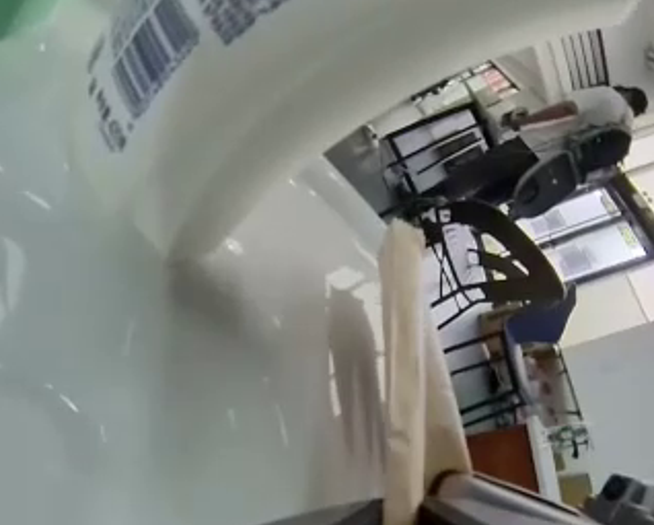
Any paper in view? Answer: Yes.
